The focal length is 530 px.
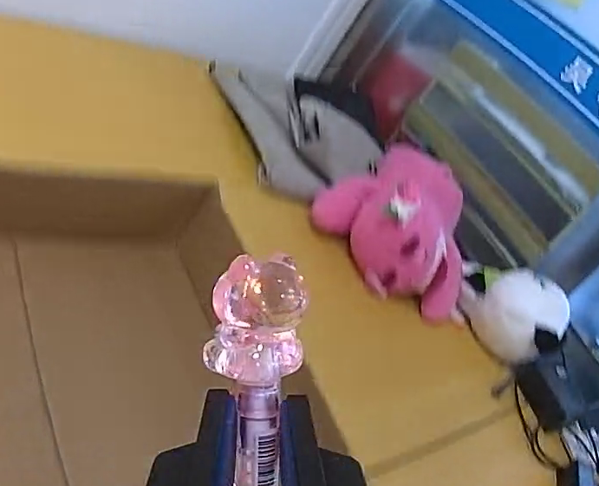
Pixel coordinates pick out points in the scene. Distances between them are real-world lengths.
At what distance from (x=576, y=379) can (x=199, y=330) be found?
0.628 metres

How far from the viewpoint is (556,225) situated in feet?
2.748

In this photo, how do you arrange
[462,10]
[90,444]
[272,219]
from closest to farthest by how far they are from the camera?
[90,444] → [272,219] → [462,10]

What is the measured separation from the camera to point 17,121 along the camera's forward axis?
0.550 meters

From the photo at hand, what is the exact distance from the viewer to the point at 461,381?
0.660 meters

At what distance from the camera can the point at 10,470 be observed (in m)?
0.285

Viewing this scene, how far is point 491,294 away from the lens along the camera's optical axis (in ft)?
2.396

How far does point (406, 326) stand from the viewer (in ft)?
2.241

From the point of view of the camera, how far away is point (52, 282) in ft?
1.356

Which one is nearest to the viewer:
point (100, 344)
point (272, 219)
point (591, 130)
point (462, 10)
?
point (100, 344)

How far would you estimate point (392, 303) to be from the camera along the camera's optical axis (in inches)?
27.63

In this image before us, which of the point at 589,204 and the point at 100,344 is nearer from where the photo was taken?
the point at 100,344

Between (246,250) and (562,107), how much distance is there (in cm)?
66.5

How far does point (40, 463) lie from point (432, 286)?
54.7 cm

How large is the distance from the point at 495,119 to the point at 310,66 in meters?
0.417

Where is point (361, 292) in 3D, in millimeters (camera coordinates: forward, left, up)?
(681, -80, -63)

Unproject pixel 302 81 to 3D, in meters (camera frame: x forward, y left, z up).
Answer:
(0.997, -0.008, 0.310)

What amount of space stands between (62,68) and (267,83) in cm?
38.6

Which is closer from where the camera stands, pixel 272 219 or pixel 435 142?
pixel 272 219

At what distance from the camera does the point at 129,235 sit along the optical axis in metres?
0.505

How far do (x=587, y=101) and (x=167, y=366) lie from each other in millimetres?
773

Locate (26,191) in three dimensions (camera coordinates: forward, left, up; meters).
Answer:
(0.400, 0.224, 0.045)
